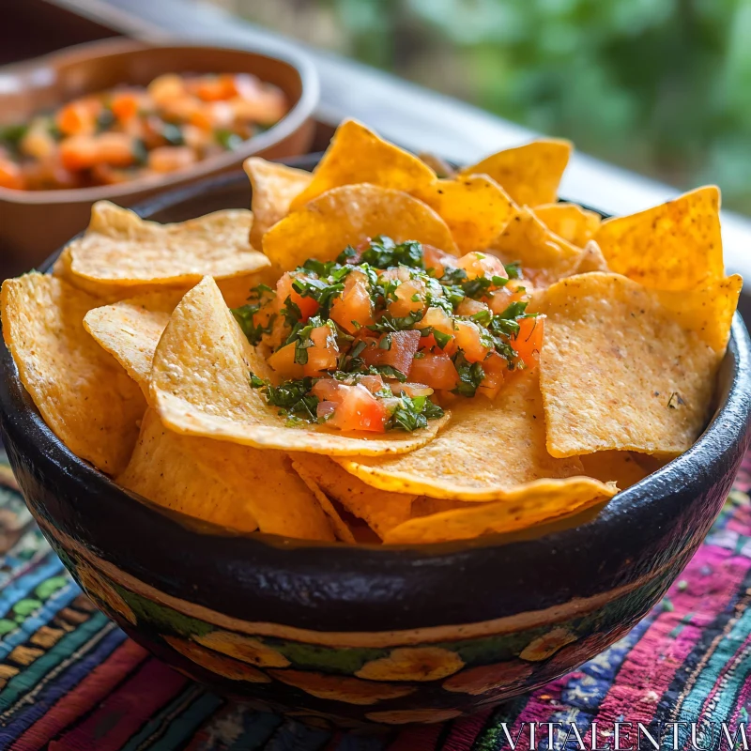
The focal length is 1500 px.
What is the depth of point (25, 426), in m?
0.368
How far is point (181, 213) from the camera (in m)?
0.470
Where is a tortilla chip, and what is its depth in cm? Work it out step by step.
Pixel: (228, 392)
Edge pixels: (158, 347), (403, 452)
Size in pixels = √((403 - 158)² + (452 - 347)²) = 267 px
Physical size ≈ 6.4 cm
Depth = focal length · physical size / size in pixels = 1500 · 6.4 / 267 = 36.0 cm
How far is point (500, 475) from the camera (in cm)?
35.2
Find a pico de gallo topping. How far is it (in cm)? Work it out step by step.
Pixel: (390, 334)
Edge pixels: (252, 343), (543, 317)
Size in pixels = √((543 - 252)² + (343 - 317)²) = 292 px
Physical size ≈ 7.5 cm
Depth = focal length · physical size / size in pixels = 1500 · 7.5 / 292 = 38.5 cm
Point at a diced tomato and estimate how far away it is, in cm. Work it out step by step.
Pixel: (352, 406)
Edge pixels: (314, 386), (385, 424)
Size in pixels = √((385 - 314)² + (424 - 386)²) = 81 px
Physical size ≈ 2.0 cm
Depth = focal length · physical size / size in pixels = 1500 · 2.0 / 81 = 37.0 cm
